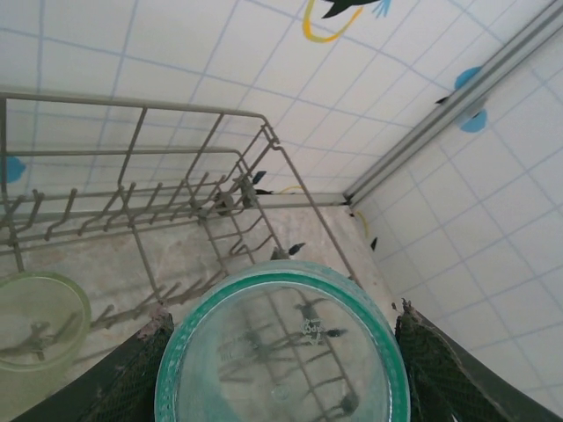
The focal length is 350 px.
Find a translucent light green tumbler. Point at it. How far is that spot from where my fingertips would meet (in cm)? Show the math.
Where the fingertips would meet: pixel (285, 331), depth ≈ 9.6 cm
Translucent light green tumbler: pixel (288, 343), depth ≈ 11.4 cm
Forward = object depth − fingertip depth = 11.4 − 9.6 = 1.8 cm
Right of the fingertips ≈ 0.1 cm
Down from the fingertips ≈ 1.1 cm
Distance = √(forward² + right² + down²) = √(1.8² + 0.1² + 1.1²) = 2.1 cm
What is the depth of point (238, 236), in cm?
50.9
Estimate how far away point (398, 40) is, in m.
0.427
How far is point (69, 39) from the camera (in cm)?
27.8
